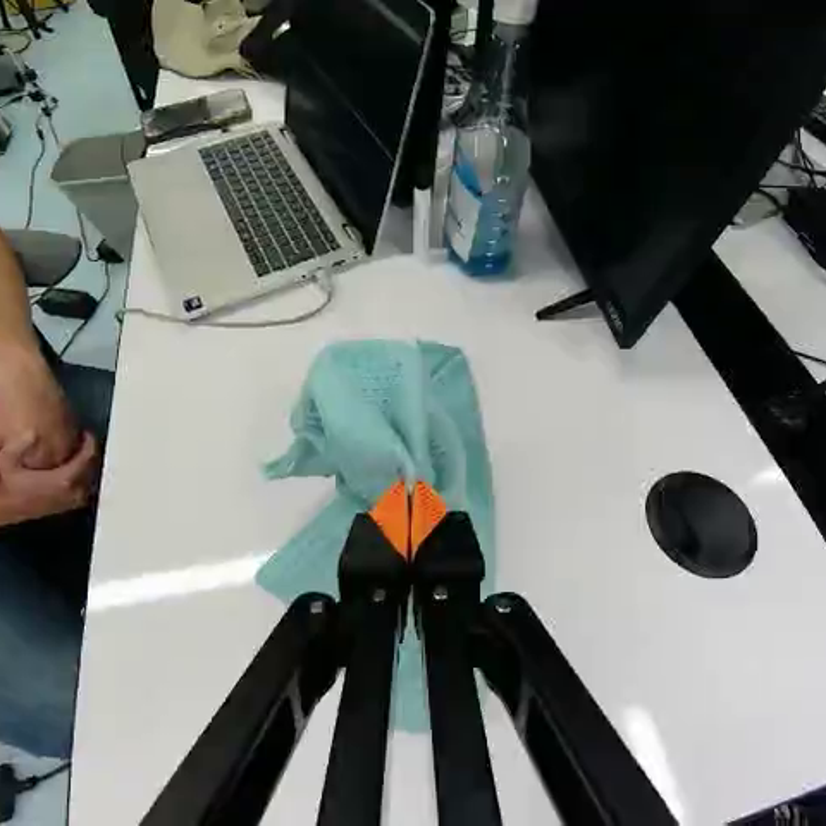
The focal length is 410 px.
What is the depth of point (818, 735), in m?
0.28
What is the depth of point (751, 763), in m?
0.28
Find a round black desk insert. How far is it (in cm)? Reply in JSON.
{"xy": [701, 525], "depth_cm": 34.5}
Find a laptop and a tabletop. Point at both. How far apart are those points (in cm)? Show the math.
Laptop: pixel (255, 197), depth ≈ 52.1 cm
Tabletop: pixel (221, 673), depth ≈ 29.8 cm
Offset in the image plane ≈ 47.7 cm
Depth offset = 52.1 - 29.8 = 22.3 cm
Distance = √(offset in the image plane² + depth offset²) = √(47.7² + 22.3²) = 52.7 cm
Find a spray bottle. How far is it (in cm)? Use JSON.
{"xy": [489, 181], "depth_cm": 38.2}
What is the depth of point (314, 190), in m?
0.53
